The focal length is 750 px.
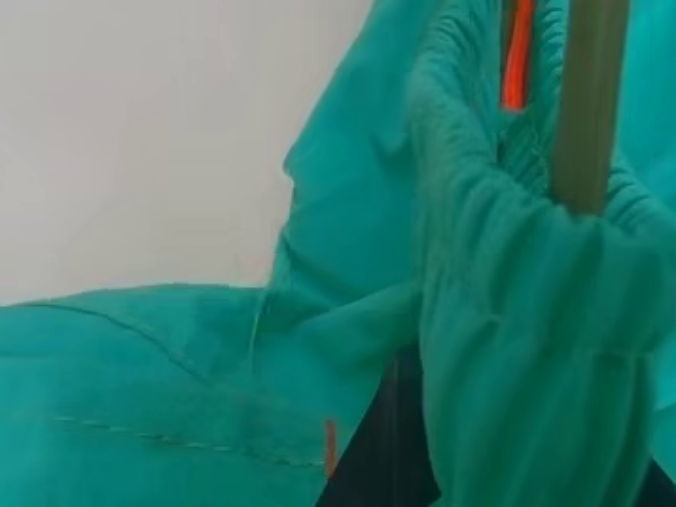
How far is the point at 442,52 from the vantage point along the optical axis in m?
0.089

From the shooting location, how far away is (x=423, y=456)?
0.064 metres

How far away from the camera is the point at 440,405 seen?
0.061 metres

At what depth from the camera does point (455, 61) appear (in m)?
0.087

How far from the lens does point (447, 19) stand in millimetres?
93

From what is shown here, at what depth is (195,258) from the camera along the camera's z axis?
0.224 meters

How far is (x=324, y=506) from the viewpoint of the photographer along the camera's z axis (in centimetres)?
6.5

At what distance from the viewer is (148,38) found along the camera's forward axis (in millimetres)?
299

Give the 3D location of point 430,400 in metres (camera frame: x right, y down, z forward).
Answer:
(0.008, 0.013, 0.063)

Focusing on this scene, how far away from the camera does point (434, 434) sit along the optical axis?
0.062 metres
